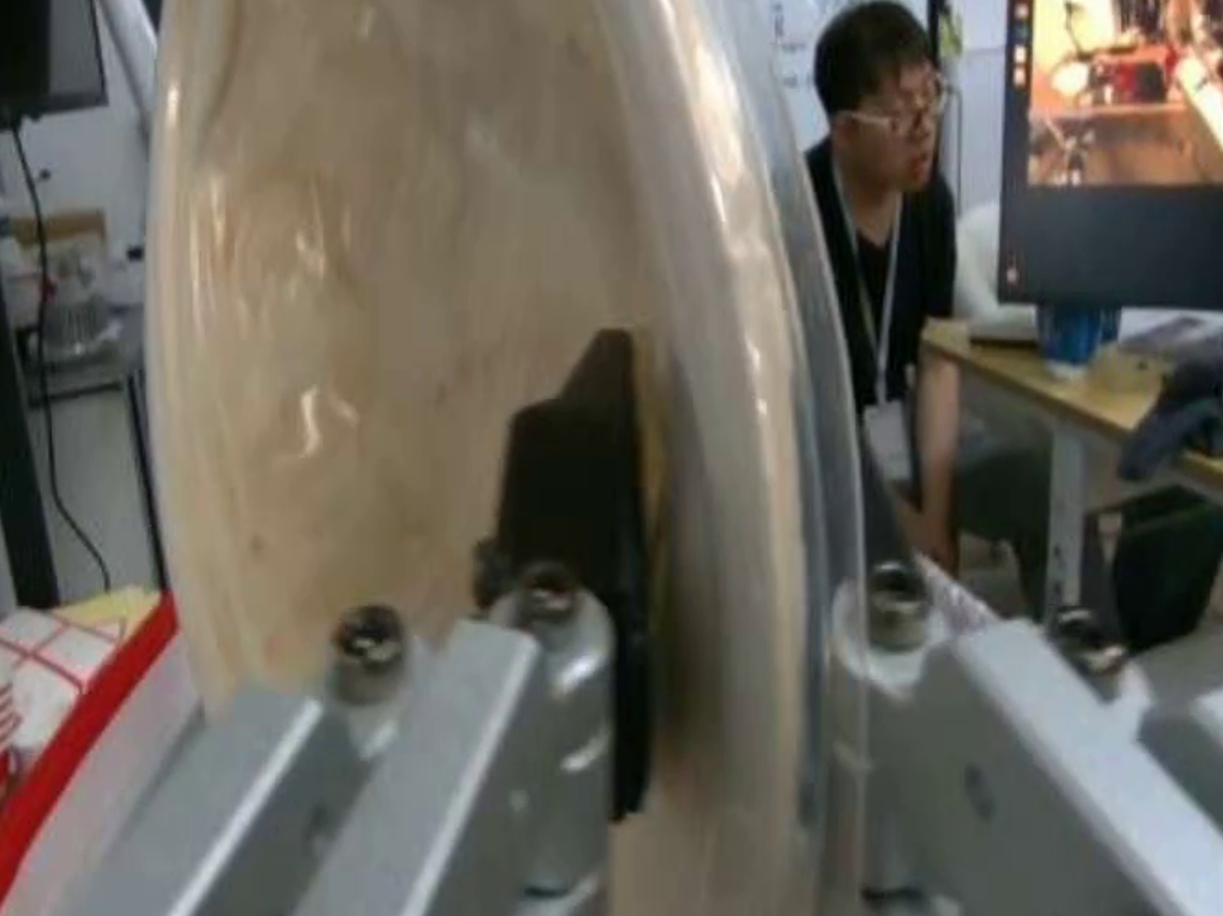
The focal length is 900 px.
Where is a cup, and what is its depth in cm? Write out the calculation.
Location: (1072, 333)
Edge pixels: (1041, 342), (1109, 342)
Size in the image = 1109 − 1041 = 68 px
Real size ≈ 9.8 cm
Distance = focal length × real size ÷ size in the image = 900 × 9.8 ÷ 68 = 129.7 cm
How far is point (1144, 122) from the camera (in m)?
1.122
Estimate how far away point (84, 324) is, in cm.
163.6
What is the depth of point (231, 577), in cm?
17.9
